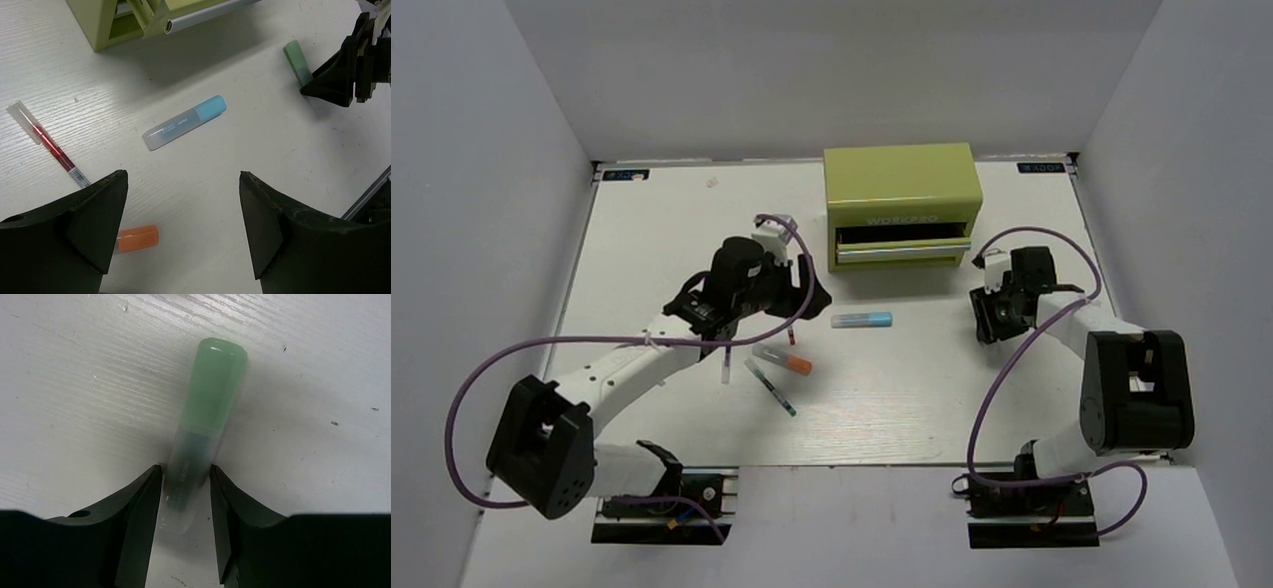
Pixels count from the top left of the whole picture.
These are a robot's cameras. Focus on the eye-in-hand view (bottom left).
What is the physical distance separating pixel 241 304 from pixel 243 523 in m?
0.102

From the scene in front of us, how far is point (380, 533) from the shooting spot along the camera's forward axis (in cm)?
3.2

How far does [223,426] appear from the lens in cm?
13.6

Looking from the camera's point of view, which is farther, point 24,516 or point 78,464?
point 78,464

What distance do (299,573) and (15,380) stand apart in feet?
0.530

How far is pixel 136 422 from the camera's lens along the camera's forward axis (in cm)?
13.9

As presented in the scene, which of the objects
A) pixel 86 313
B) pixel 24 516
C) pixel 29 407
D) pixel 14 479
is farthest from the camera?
pixel 14 479

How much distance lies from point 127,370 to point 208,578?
0.163 m

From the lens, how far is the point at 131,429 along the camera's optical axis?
14.1cm

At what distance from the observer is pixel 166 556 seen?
0.588 ft

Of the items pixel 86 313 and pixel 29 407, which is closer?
pixel 86 313

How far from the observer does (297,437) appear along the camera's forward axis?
0.138 meters

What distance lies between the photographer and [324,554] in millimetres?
30

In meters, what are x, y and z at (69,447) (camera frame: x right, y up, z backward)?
(-0.078, -0.002, -0.147)

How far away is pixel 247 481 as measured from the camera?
151 mm

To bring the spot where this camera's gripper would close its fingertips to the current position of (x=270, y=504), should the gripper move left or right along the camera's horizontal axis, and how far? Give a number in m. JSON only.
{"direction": "right", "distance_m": 0.056}

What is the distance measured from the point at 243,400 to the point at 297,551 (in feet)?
0.348

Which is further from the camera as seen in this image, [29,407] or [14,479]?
[14,479]

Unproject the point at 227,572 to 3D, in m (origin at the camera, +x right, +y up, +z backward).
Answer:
(0.011, -0.045, -0.083)

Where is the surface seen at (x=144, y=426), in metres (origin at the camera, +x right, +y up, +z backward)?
(-0.030, 0.010, -0.140)

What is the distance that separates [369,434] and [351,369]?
4.1 centimetres

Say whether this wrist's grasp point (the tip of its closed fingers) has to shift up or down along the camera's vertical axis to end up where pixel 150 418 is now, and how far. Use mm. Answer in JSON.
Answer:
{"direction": "up", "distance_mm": 31}

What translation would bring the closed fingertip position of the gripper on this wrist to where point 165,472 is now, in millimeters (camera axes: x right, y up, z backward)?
(-13, -1, -3)

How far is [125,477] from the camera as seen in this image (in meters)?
0.154

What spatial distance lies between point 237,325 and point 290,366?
0.035 metres

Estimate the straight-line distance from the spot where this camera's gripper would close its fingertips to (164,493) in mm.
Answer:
21

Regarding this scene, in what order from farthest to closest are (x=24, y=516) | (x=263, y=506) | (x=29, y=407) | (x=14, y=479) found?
(x=14, y=479)
(x=29, y=407)
(x=263, y=506)
(x=24, y=516)
